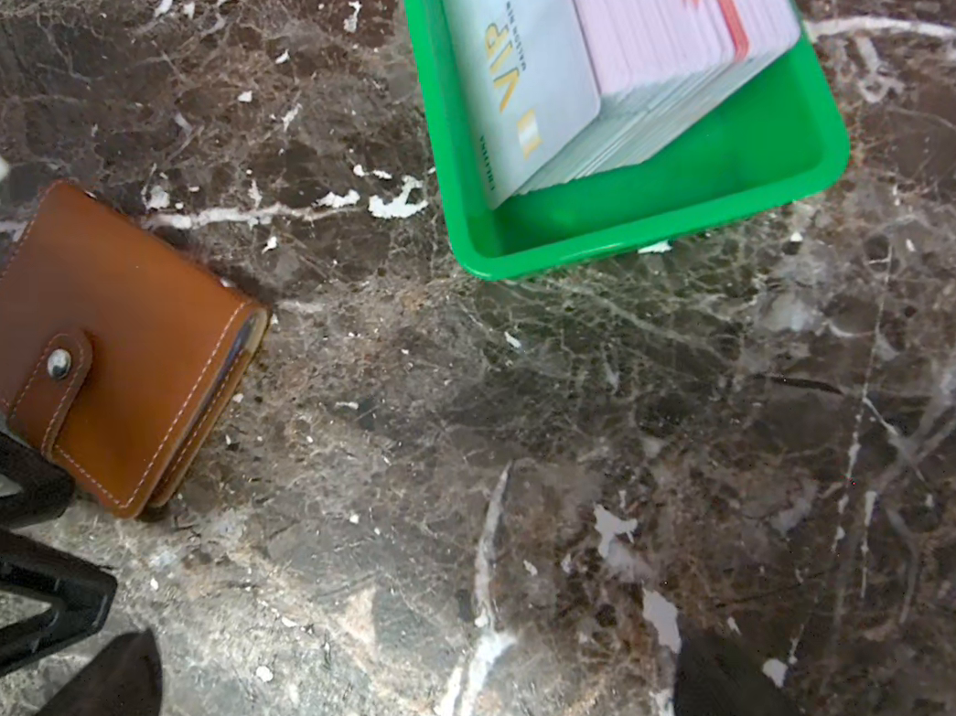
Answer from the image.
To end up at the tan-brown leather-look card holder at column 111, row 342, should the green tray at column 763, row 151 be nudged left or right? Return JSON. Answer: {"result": "left"}
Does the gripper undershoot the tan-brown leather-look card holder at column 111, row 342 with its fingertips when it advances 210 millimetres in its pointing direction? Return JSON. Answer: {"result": false}
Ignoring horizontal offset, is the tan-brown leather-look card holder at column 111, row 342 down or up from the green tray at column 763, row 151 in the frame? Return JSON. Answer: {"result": "down"}
